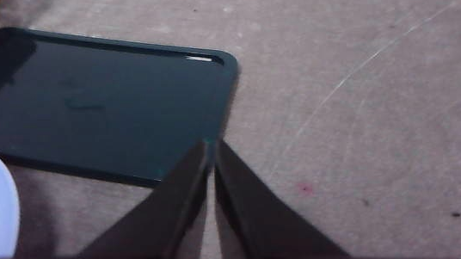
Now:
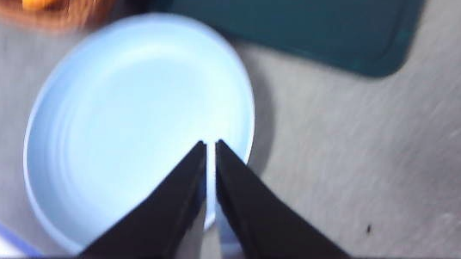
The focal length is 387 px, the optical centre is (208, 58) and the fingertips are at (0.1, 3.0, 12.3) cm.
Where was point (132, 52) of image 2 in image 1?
out of view
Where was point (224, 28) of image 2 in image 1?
[5, 150]
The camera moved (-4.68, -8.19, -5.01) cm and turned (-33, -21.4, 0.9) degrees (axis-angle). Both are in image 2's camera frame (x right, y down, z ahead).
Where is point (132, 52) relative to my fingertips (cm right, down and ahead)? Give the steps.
Match in image 1: out of view, so can't triangulate
Estimated depth ≈ 36.1 cm
Right of the camera = (x - centre x) * depth / focal length = (132 - 208) * 36.1 / 387 = -7.1 cm
Down from the camera = (y - centre y) * depth / focal length = (52 - 58) * 36.1 / 387 = -0.6 cm
From the fingertips = (right, down, depth) - fingertips = (-7.1, -0.6, 36.1) - (0.1, 3.0, 12.3) = (-7.2, -3.6, 23.8) cm
Between the fingers? no
